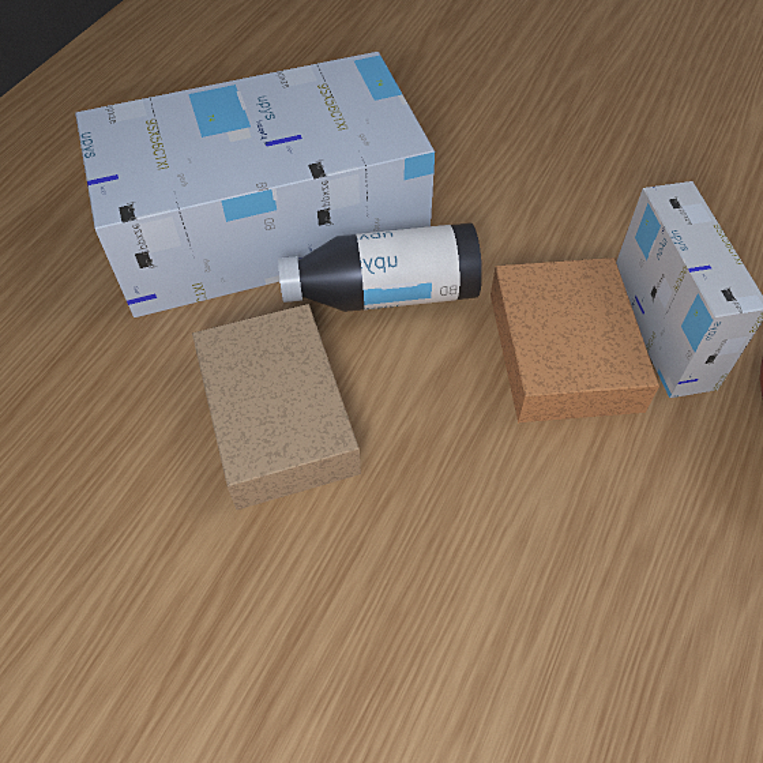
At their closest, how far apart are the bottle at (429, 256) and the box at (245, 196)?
0.4 cm
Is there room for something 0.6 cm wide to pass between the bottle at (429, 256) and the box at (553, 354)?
Yep
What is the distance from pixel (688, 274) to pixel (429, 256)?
15.8 cm
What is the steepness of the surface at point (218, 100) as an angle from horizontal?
0 degrees
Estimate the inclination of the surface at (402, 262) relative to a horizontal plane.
34 degrees
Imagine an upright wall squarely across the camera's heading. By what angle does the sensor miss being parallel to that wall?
56 degrees
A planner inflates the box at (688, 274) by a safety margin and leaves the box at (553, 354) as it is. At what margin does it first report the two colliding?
0.9 cm
